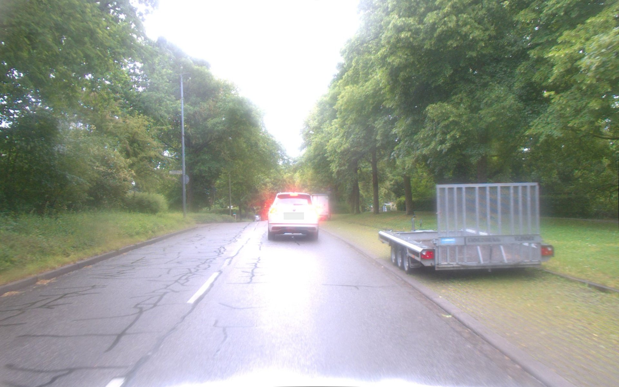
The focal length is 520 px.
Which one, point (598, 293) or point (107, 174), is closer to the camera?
point (598, 293)

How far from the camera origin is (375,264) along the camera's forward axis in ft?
38.2

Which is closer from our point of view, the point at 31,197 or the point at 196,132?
the point at 31,197

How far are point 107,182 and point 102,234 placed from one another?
23.1ft

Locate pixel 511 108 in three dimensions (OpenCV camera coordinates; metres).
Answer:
(7.02, -2.77, 18.59)

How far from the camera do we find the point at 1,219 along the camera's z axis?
45.7 ft

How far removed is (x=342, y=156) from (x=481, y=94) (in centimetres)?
1130

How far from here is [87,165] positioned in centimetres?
1843

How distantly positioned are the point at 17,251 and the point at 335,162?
18854 mm

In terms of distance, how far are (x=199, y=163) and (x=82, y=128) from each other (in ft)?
68.9

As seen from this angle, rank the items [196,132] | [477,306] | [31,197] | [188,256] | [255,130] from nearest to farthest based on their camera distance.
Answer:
[477,306] → [188,256] → [31,197] → [196,132] → [255,130]

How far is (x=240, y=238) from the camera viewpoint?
19.5 m

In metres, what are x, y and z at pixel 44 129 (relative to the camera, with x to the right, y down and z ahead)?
(-8.25, -1.76, 15.90)

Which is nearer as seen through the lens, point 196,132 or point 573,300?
point 573,300

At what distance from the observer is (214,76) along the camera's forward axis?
44.5m

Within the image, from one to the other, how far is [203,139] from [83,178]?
2900 centimetres

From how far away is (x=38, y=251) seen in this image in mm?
11638

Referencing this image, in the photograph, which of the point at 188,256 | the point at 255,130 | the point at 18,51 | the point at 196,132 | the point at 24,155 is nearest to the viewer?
the point at 18,51

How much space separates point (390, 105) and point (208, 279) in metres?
14.5

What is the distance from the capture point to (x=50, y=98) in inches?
697

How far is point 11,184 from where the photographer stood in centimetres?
1609

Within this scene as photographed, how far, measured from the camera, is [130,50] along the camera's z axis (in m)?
11.3

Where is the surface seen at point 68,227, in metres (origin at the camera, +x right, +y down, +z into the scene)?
(-6.97, 0.99, 14.75)
